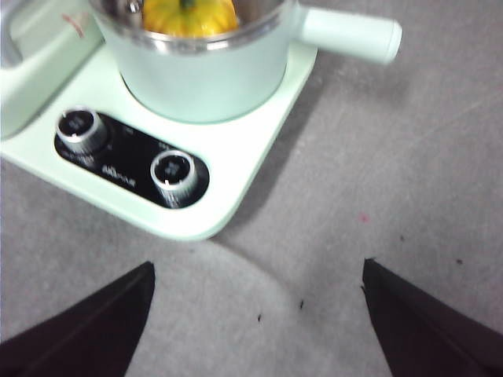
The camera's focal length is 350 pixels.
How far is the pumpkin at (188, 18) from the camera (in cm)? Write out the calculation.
True size ≈ 7.6 cm
Edges: (143, 18), (236, 18)
Size in the image = 236 − 143 = 93 px
Distance = focal length × true size / size in the image = 350 × 7.6 / 93 = 28.6 cm
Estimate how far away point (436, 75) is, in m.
0.409
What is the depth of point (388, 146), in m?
0.368
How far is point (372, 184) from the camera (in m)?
0.349
